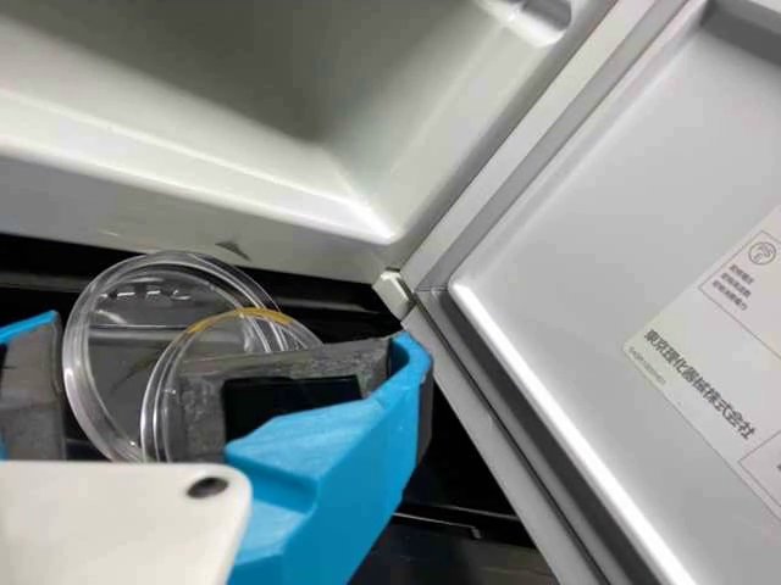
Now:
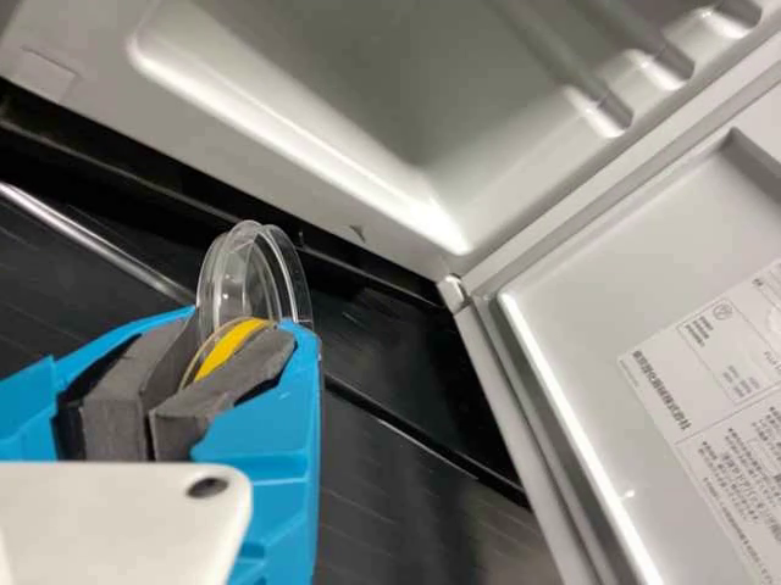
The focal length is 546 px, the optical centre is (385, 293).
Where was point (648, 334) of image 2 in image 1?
[660, 305]
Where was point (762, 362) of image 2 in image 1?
out of view
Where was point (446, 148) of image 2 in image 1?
[346, 109]
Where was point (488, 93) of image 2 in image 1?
[382, 26]
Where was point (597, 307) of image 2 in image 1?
[581, 278]
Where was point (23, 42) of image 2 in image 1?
out of view
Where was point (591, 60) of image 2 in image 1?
out of view
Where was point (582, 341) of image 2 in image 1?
[571, 329]
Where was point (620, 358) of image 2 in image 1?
[629, 346]
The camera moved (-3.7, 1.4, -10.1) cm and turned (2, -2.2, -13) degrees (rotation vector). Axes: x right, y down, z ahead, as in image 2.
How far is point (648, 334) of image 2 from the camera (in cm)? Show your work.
Same point in image 1: (660, 305)
Lens distortion: small
Without the rotation = (660, 305) rotated by (-2, 2.2, 13) degrees = (675, 390)
Shift in y = 390 - 334 = 56 px
Pixels from centre = 390 - 293 = 97 px
Depth = (focal length * move down - pixels from centre * move ahead) / shift = (546 * 1.4 - 97 * (-10.1)) / 56 = (764.4 - (-979.7)) / 56 = 1744.1 / 56 = 31.1 cm
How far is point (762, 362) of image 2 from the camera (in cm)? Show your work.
Same point in image 1: out of view, so can't triangulate
Depth by eye ~ 27.4 cm
